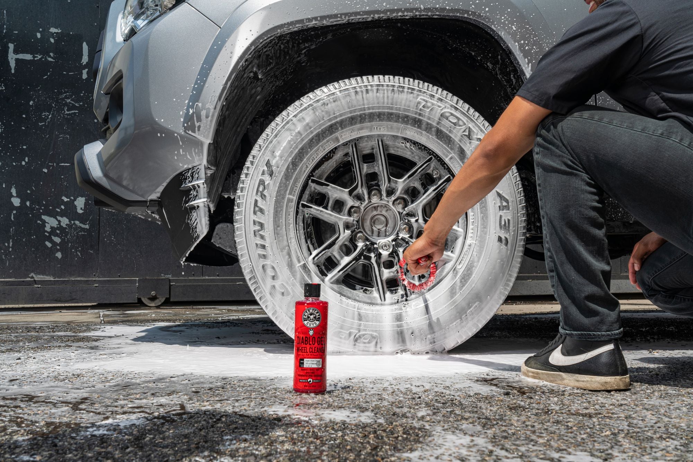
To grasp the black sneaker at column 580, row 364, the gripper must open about 0.11 meters.
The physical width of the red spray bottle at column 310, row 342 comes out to 0.07 meters.
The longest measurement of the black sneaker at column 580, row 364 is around 0.24 meters.
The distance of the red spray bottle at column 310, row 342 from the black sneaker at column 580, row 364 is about 0.63 meters.
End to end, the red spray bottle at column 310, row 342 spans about 0.25 meters.
